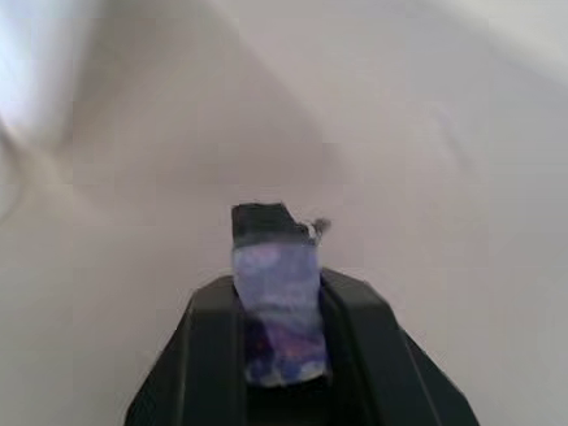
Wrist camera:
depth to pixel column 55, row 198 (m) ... 0.139
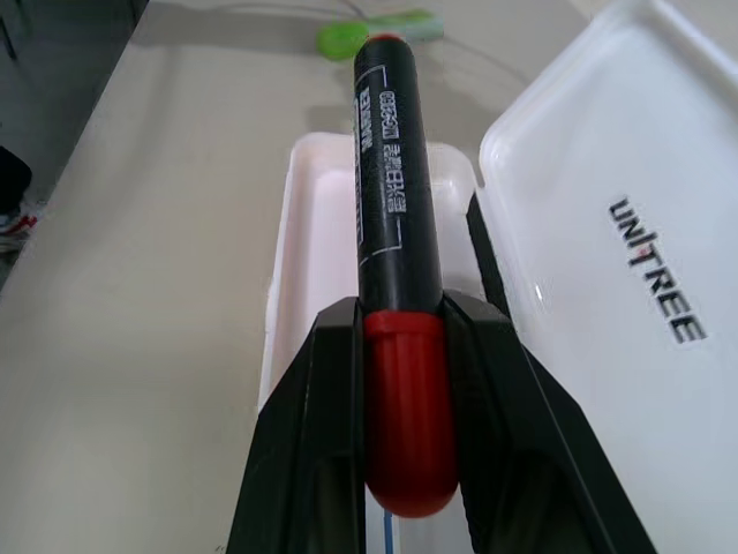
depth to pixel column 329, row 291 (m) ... 0.197
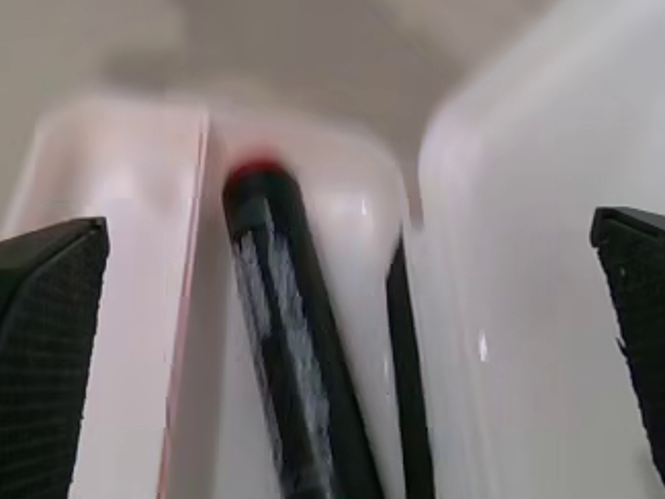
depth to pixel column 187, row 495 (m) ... 0.165
